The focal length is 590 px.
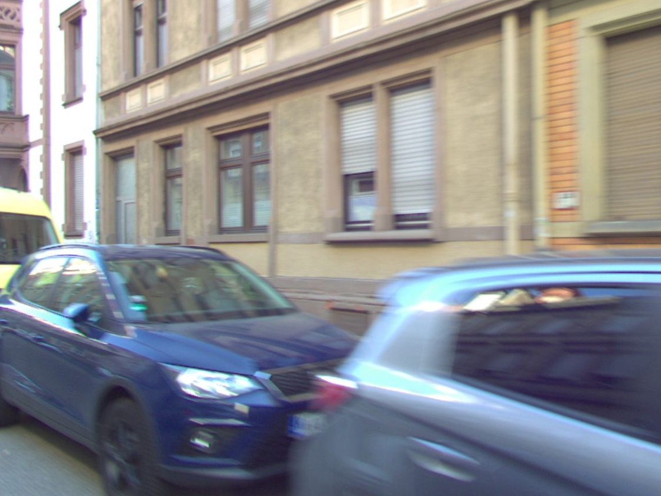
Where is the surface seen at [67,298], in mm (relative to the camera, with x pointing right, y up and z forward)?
(-1912, -354, 4592)

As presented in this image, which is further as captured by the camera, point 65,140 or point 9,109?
point 9,109

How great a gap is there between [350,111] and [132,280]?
5060 millimetres

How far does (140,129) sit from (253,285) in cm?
902

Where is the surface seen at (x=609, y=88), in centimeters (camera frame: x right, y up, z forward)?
(284, 157, 568)

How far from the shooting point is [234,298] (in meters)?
4.55

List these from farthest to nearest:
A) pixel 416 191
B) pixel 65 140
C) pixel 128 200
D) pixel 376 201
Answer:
pixel 65 140, pixel 128 200, pixel 376 201, pixel 416 191

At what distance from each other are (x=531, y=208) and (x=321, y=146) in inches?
141

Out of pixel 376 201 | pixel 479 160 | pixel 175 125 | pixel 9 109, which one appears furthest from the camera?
pixel 9 109

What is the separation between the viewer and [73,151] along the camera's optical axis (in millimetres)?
15828

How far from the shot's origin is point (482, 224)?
6695mm

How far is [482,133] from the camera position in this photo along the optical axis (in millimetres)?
6636

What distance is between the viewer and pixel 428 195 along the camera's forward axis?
7451 millimetres

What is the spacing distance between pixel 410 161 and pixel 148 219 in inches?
275

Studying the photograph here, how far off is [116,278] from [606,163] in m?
4.62

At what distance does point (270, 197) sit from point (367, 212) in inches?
73.6

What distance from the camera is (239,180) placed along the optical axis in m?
11.4

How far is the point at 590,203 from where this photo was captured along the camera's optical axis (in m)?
5.66

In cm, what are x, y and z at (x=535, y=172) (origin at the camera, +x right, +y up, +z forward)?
(222, 79, 616)

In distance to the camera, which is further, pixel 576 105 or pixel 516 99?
pixel 516 99

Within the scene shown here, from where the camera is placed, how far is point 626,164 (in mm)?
5625

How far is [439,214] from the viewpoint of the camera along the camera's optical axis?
23.4ft

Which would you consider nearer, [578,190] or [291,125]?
[578,190]
